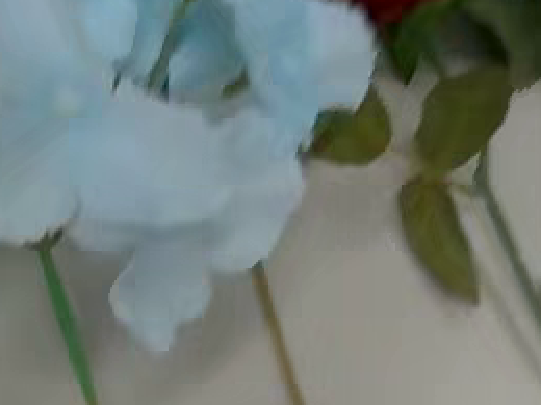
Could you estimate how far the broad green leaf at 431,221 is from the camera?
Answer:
0.340 meters
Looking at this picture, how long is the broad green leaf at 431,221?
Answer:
0.053 meters
